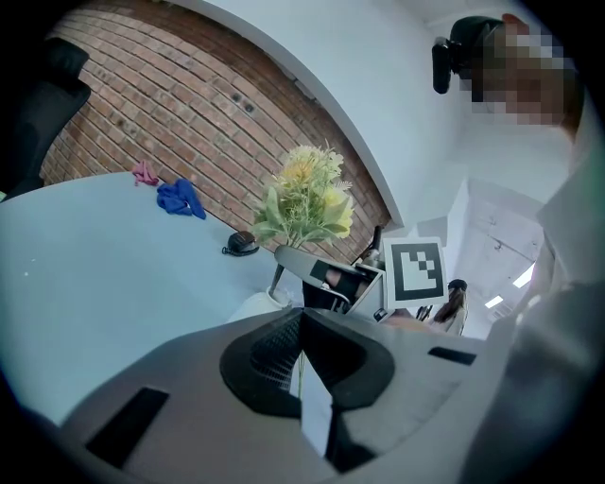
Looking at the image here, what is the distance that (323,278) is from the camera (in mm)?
147

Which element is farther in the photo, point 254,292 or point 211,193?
point 211,193

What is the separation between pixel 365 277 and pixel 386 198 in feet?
2.749

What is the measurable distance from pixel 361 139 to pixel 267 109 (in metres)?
0.414

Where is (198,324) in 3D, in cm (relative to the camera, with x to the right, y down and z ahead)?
(-16.8, 13.9, 18.0)

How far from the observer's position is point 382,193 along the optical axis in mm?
754

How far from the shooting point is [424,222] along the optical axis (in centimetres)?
77.0

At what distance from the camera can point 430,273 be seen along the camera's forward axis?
0.337 ft

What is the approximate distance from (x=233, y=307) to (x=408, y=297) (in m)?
0.305

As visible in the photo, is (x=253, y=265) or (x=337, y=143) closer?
(x=253, y=265)

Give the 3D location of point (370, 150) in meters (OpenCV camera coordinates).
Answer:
(0.307, -0.399, 0.543)

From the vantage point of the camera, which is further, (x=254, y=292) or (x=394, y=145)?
(x=394, y=145)

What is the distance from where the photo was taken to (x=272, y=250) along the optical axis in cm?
72.3

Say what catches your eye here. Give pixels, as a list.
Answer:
- flowers [304, 199]

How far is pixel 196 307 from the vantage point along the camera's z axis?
0.203 meters

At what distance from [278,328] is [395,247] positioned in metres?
0.119

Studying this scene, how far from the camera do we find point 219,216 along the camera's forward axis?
563mm

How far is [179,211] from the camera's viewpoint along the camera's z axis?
354mm
